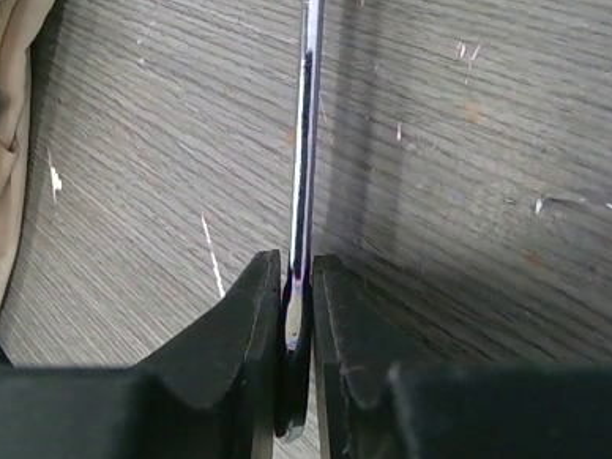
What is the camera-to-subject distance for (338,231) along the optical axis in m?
0.150

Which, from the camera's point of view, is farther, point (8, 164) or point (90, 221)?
point (8, 164)

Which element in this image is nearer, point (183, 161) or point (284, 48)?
point (284, 48)

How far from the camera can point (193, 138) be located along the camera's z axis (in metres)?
0.186

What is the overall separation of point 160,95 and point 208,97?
25mm

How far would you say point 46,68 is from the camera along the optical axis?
24.7cm

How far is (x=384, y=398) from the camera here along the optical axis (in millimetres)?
43

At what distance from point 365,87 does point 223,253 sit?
67 mm

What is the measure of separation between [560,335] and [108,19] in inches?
7.02

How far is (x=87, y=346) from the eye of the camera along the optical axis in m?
0.239

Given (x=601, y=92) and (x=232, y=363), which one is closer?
(x=232, y=363)

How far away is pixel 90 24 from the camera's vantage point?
22.1cm

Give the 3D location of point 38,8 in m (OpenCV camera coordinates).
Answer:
(-0.101, -0.083, 0.228)

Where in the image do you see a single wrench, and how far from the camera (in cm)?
[306, 92], 14.1 cm

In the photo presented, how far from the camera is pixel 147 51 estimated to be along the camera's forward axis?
199mm

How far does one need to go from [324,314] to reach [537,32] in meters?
0.065

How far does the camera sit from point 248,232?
0.564 ft

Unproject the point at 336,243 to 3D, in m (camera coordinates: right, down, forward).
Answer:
(0.007, 0.003, 0.151)
